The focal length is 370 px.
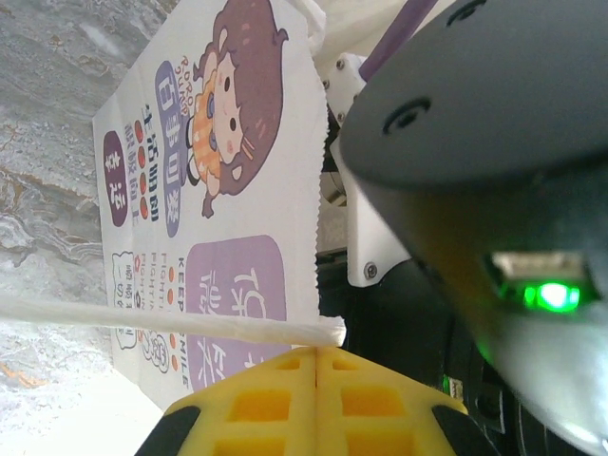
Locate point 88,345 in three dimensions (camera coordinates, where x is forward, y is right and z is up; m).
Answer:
(0.293, -0.174, -0.093)

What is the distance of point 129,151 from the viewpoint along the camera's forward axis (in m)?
0.243

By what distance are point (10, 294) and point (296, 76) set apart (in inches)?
11.01

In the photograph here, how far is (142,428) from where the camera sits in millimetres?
310

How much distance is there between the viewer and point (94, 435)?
28.9 cm

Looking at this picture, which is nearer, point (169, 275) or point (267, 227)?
point (267, 227)

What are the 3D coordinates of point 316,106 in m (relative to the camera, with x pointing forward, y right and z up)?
(0.104, 0.002, 0.034)

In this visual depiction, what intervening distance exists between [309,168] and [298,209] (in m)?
0.012

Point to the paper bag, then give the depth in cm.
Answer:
[219,190], 14.6 cm

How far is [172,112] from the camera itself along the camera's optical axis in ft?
0.610

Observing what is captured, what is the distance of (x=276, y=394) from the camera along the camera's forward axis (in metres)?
0.070

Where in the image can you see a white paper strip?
(143, 318)

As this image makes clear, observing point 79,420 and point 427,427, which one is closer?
point 427,427

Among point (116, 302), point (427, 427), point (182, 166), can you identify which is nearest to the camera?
point (427, 427)

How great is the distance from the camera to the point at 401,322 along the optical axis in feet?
0.390

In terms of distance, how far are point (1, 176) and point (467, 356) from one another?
1.064ft

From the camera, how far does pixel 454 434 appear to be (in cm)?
5.5

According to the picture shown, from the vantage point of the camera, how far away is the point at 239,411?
0.069 m

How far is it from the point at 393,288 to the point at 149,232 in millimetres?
153
